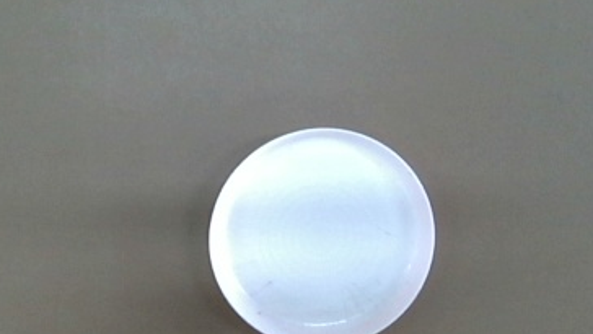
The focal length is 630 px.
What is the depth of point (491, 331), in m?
0.548
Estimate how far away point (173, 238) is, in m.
0.535
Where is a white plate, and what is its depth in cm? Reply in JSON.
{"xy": [323, 219], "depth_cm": 52.8}
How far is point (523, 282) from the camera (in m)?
0.541
